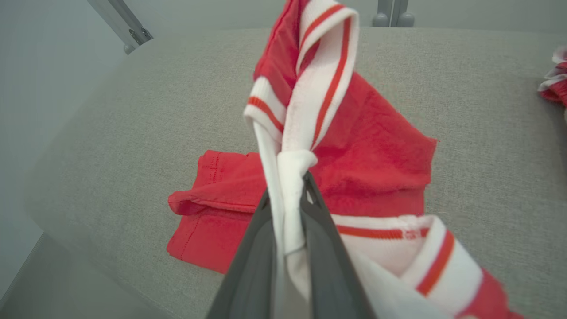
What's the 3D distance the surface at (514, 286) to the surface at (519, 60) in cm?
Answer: About 27.2 cm
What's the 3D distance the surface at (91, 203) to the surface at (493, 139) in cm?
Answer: About 52.9 cm
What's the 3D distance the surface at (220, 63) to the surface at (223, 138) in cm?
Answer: About 17.8 cm
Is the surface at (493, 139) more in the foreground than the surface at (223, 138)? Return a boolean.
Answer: True
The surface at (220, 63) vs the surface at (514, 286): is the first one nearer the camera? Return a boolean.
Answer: False
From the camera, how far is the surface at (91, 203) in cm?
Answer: About 32.5 cm
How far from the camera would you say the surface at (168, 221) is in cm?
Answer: About 27.1 cm
